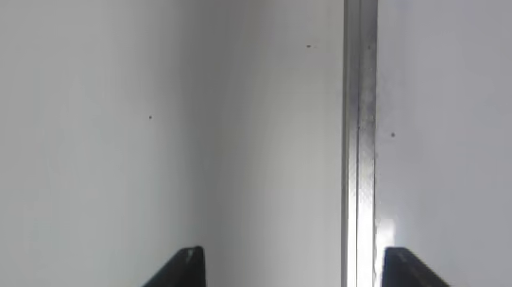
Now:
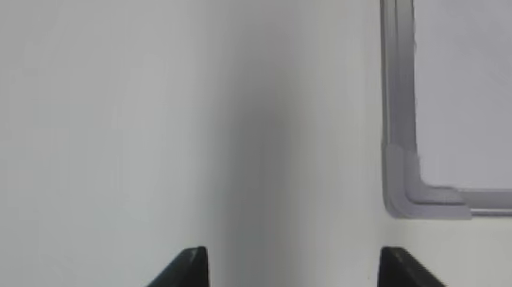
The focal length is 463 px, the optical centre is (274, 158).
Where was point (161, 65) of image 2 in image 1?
[105, 285]
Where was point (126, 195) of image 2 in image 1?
out of view
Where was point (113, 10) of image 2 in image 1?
[47, 221]
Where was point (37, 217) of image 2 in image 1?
out of view
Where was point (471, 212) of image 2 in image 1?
out of view
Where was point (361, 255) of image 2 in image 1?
out of view
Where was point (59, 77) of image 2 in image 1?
out of view
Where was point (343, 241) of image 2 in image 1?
out of view
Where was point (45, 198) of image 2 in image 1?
out of view
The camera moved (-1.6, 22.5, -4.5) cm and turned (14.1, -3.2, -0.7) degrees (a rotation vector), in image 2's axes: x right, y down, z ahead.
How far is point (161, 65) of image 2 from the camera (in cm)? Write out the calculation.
Match in image 1: (105, 285)
Lens distortion: small
Without the rotation = (105, 285) rotated by (-14.1, 3.2, 0.7) degrees = (115, 413)
Disparity in y = 413 - 65 = 348 px
Pixels from centre = 413 - 158 = 255 px
Depth = (focal length * move down - pixels from centre * move ahead) / disparity = (463 * 22.5 - 255 * (-4.5)) / 348 = (10417.5 - (-1147.5)) / 348 = 11565 / 348 = 33.2 cm
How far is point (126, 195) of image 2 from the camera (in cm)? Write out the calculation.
Match in image 1: out of view, so can't triangulate
Estimated depth ~ 32.2 cm
